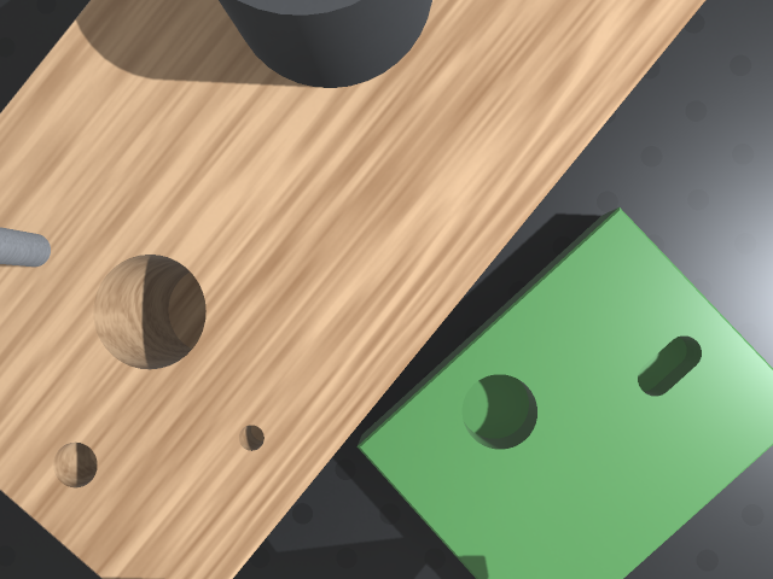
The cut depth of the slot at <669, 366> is 7 mm.
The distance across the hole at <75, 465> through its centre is 7 mm.
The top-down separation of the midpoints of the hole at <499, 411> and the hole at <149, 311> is 65 mm.
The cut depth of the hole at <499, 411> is 11 mm.
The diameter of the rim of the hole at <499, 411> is 16 mm.
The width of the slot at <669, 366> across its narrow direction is 7 mm.
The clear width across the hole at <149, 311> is 19 mm.
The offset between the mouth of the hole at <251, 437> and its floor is 7 mm.
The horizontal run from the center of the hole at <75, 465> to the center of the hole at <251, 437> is 30 mm.
